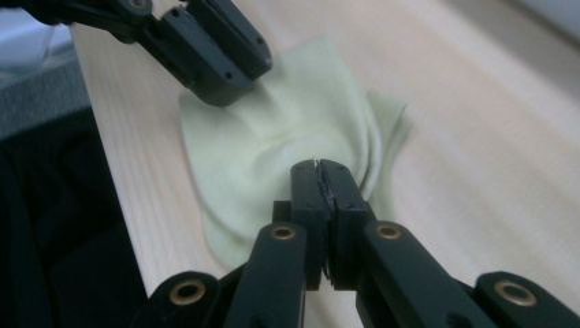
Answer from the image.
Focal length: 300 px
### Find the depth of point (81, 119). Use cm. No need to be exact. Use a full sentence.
From where the picture was taken, point (81, 119) is about 33 centimetres away.

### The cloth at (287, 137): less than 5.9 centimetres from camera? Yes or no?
No

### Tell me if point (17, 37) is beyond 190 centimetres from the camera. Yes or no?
No

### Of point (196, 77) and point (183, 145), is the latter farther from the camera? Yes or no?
Yes

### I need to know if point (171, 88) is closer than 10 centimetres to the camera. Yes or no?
No

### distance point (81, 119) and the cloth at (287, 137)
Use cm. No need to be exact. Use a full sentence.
The actual distance between point (81, 119) and the cloth at (287, 137) is close to 30 centimetres.

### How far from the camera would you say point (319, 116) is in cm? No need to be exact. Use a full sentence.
The z-distance from the camera to point (319, 116) is 14 centimetres.

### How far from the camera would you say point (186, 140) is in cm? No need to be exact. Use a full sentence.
Seen from the camera, point (186, 140) lies at a depth of 14 centimetres.

